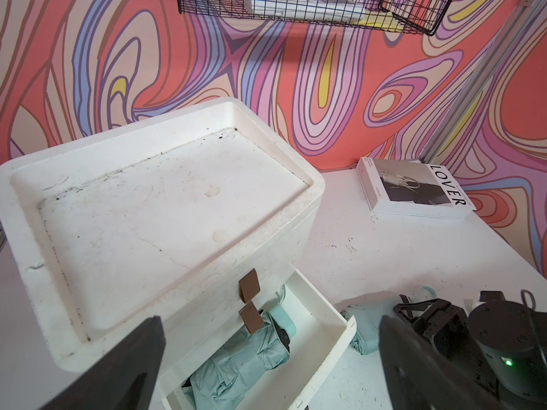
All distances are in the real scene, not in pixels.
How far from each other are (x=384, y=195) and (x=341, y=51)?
33.8 centimetres

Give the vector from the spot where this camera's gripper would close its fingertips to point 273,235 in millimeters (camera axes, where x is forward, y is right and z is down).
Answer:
(126, 1, -21)

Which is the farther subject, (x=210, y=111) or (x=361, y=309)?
(x=361, y=309)

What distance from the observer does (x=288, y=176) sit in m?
0.287

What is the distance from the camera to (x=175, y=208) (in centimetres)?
23.7

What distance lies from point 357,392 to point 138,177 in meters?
0.423

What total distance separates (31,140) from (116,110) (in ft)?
0.559

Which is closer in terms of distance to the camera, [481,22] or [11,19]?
[11,19]

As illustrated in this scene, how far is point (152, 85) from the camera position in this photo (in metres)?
0.445

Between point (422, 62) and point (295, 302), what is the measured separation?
0.634 metres

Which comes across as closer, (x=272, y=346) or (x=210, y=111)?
(x=210, y=111)

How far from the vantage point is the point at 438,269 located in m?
0.516

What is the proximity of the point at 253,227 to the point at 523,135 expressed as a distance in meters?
0.758

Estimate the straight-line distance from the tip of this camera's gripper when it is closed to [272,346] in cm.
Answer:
27.4

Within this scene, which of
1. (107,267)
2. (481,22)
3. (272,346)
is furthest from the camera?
(481,22)

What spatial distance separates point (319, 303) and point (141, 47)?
0.517 metres

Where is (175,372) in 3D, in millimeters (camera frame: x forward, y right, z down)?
(241, -103, 165)

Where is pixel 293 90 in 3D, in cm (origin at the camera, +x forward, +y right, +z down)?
(54.2, 4.6, -25.6)

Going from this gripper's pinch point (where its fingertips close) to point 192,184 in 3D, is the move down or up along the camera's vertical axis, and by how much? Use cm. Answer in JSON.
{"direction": "up", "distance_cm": 7.1}

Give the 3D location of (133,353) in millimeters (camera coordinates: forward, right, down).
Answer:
(76, -47, 46)

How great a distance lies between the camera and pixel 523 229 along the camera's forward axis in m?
0.607

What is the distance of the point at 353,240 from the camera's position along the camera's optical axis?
0.542 m

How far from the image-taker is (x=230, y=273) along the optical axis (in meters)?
0.198

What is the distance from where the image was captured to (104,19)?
0.362 meters

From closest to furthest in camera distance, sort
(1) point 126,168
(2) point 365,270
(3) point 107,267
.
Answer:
(3) point 107,267 < (1) point 126,168 < (2) point 365,270

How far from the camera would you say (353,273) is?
1.593 feet

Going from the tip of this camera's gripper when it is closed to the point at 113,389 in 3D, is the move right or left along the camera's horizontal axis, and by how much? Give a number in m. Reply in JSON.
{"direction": "left", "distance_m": 0.045}
